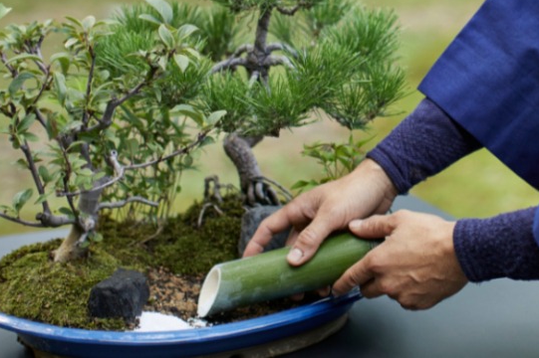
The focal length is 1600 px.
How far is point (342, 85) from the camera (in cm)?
180.1
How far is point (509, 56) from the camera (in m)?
1.810
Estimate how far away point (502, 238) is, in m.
1.597
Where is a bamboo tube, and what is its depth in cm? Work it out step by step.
Location: (277, 274)
Opposite edges: (197, 300), (379, 242)
Apparent size = √((379 − 197)² + (300 − 242)²) = 191 px
True size ≈ 20.0 cm
Distance = focal length × true size ÷ apparent size = 1600 × 20.0 ÷ 191 = 167.5 cm
